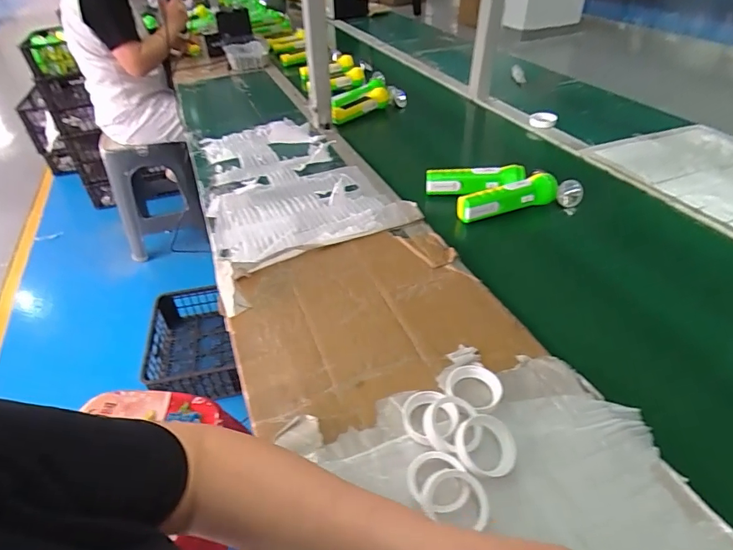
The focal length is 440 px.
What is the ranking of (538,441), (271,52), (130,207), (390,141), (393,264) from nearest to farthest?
(538,441), (393,264), (390,141), (271,52), (130,207)

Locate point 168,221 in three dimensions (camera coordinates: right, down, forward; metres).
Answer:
(-0.743, -0.199, 1.605)

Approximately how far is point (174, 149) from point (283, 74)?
1.510 ft

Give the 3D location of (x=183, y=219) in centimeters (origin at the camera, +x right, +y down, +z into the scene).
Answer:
(-69.1, -20.8, 162.4)

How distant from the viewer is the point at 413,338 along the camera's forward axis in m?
0.537

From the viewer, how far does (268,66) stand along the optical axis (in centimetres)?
109.4

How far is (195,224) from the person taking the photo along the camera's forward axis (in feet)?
5.456

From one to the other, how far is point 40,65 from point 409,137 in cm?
97.1

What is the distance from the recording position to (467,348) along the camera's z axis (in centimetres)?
51.5

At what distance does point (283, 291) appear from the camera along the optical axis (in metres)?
0.607

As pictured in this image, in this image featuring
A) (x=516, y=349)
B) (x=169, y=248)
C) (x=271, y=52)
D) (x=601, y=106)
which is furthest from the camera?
(x=169, y=248)

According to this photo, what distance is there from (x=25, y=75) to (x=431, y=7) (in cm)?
209.5

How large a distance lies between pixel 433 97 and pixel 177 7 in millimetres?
625

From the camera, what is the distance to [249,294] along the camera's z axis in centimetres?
59.4

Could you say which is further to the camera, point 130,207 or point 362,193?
point 130,207

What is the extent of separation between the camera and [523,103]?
43.34 inches

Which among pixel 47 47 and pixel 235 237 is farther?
pixel 47 47

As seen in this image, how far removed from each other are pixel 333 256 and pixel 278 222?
0.376ft

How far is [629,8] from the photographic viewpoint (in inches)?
89.39

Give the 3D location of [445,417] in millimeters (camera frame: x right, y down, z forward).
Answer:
(79, 145, 453)

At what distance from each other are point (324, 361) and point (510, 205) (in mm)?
395

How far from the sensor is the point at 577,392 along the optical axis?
18.33 inches

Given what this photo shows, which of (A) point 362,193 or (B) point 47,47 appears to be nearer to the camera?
(A) point 362,193
